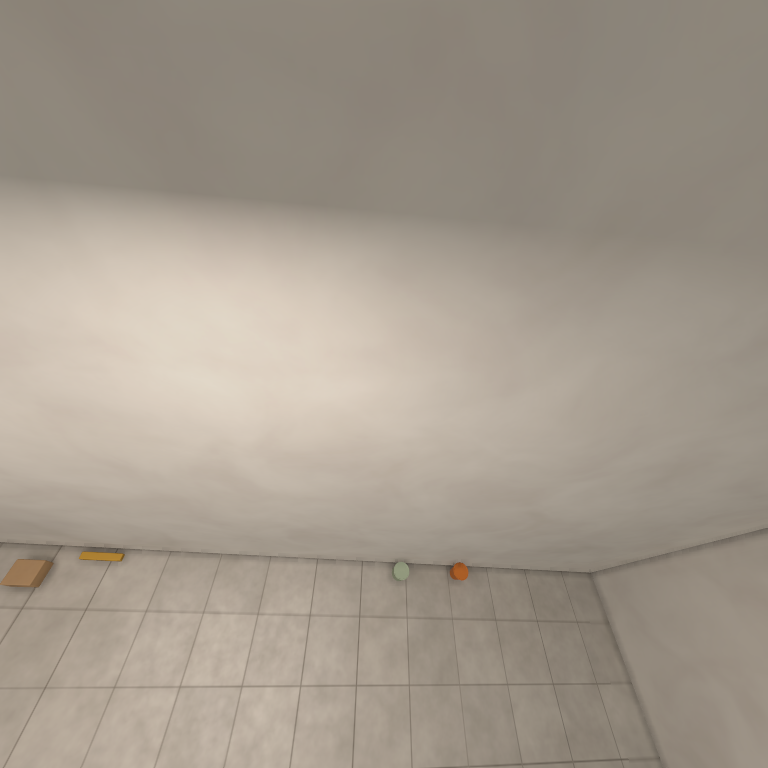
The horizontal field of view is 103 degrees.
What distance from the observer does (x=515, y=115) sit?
0.330 metres

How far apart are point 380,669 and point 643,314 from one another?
2170 mm

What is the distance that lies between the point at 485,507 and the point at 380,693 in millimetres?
1330

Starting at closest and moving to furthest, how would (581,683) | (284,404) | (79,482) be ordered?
(284,404) → (79,482) → (581,683)

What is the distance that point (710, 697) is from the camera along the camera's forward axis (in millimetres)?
1547

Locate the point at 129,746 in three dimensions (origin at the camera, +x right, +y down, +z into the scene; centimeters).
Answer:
(-116.7, 166.2, 139.6)

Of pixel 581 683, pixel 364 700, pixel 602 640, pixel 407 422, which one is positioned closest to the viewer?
pixel 407 422

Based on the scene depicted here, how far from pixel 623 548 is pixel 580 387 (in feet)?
5.609

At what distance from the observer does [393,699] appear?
5.456 feet

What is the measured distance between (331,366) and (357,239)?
10.60 inches

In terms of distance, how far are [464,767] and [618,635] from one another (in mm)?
1290

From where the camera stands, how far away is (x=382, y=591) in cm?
197.2

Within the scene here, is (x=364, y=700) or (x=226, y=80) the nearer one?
(x=226, y=80)

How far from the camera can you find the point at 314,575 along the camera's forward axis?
6.416 ft

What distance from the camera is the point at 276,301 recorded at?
1.679 feet

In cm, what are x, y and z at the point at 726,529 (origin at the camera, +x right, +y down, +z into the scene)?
(164.0, 69.7, 145.7)

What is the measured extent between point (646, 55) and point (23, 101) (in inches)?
25.25

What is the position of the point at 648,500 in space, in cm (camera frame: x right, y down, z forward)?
(102.7, 45.2, 118.2)

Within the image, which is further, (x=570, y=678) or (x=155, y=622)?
(x=570, y=678)

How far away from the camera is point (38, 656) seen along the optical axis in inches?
59.61

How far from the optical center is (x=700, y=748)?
1.558 m

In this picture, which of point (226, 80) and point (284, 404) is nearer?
point (226, 80)

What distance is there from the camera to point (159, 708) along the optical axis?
1484 mm
